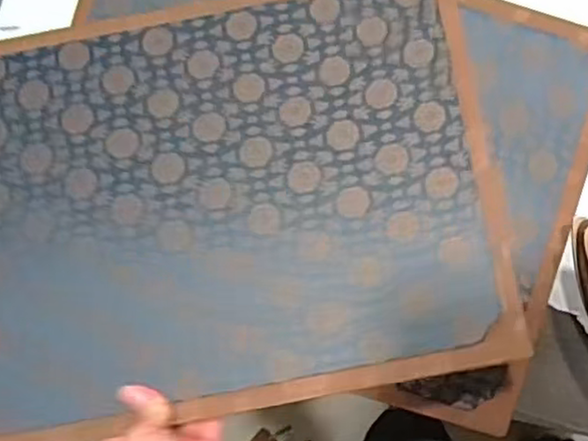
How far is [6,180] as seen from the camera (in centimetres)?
57.8

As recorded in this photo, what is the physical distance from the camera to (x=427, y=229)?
1.653 feet

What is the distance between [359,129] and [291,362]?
184 millimetres

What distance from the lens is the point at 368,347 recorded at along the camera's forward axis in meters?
0.495

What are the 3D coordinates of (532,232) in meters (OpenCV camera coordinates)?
(0.196, 0.010, 0.539)

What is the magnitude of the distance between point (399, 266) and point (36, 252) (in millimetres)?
272

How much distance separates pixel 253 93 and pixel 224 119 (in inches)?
1.22

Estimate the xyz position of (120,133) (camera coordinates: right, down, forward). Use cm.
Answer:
(-13.0, -6.7, 57.4)

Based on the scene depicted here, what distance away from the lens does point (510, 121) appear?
54.8cm

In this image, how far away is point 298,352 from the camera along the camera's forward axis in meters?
0.503

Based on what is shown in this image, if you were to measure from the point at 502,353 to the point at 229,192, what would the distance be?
238 mm

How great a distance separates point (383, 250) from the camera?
0.508 meters

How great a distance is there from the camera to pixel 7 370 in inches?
21.20

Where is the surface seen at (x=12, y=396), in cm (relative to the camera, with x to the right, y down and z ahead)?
(-19.8, 12.9, 53.6)

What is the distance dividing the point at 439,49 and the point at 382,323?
220mm

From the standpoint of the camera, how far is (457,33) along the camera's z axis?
1.776 ft

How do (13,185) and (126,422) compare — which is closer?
(126,422)

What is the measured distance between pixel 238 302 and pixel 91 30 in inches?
10.26

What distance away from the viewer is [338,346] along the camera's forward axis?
0.499 m
